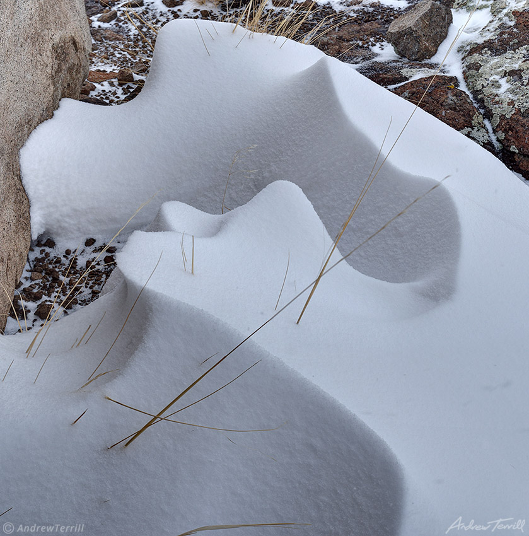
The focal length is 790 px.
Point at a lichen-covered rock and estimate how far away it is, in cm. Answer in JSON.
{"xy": [447, 106], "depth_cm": 140.8}
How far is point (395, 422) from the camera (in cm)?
78.6
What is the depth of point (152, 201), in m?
1.226
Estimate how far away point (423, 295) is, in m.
0.935
